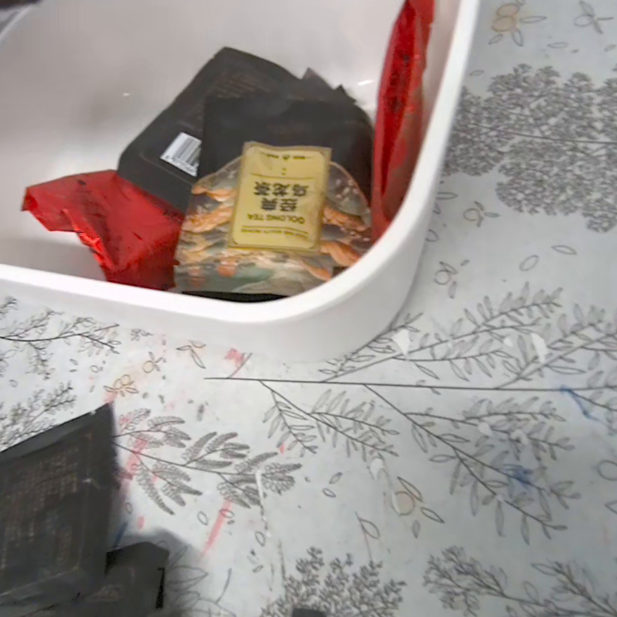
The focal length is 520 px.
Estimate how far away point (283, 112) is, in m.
0.23
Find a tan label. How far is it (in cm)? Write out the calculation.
Location: (284, 175)
Opposite edges: (237, 192), (323, 202)
Size in pixels = sqrt((323 - 237)**2 + (202 - 192)**2) = 87 px
Real size ~ 3.6 cm
Depth = focal length * real size / size in pixels = 520 * 3.6 / 87 = 21.5 cm
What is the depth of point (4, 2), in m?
0.15
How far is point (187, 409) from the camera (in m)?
0.22
